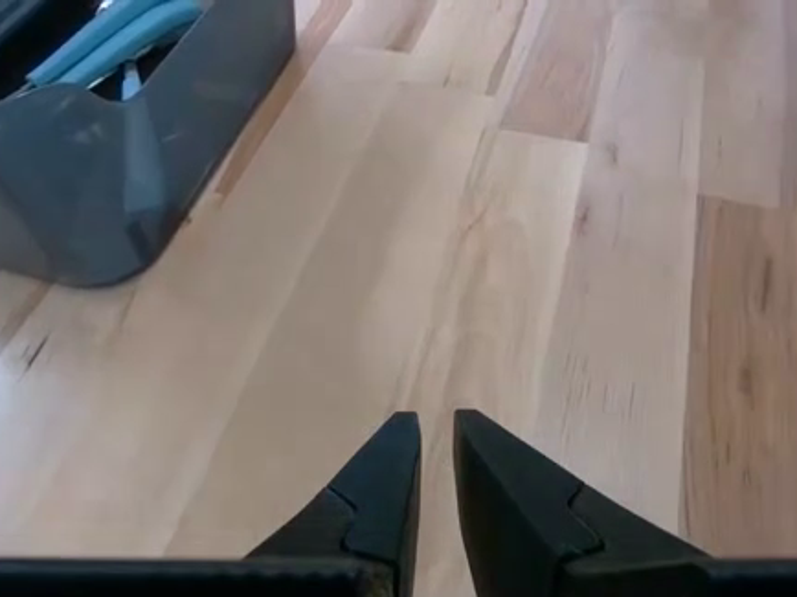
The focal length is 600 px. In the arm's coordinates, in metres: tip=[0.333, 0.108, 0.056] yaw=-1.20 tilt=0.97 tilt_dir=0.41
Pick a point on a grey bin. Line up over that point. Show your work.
Grey bin: at (72, 168)
Going straight down, the gripper lands at: (439, 546)
Offset right in the picture ≈ -0.104 m
Offset up in the picture ≈ 0.093 m
Picture right, in the arm's axes = (cos(yaw), sin(yaw)) = (cos(-1.20), sin(-1.20)) = (0.362, -0.932)
Picture up, in the arm's axes = (-sin(yaw), cos(yaw)) = (0.932, 0.362)
Move = offset right * picture right + offset up * picture up = -0.104 * (0.362, -0.932) + 0.093 * (0.932, 0.362) = (0.049, 0.131) m
Target = tip + move = (0.333, 0.108) + (0.049, 0.131) = (0.382, 0.239) m
Length of the move = sqrt(0.049^2 + 0.131^2) = 0.140 m
Already lined up (within 0.02 m)? 0.140 >= 0.02, so no
